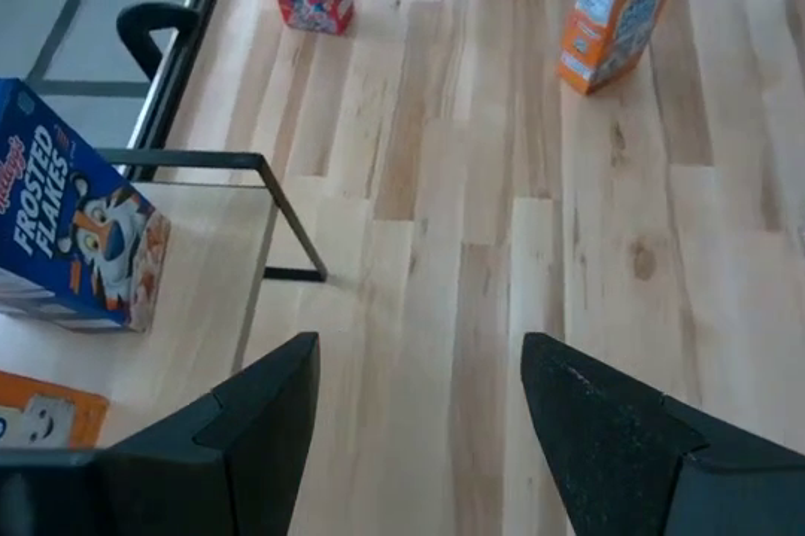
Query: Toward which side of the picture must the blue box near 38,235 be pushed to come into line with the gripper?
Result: right
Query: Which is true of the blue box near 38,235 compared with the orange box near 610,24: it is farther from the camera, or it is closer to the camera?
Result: closer
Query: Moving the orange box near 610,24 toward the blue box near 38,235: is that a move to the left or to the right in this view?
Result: left
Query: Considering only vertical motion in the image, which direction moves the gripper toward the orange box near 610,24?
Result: up
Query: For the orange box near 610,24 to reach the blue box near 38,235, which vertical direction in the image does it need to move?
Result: down
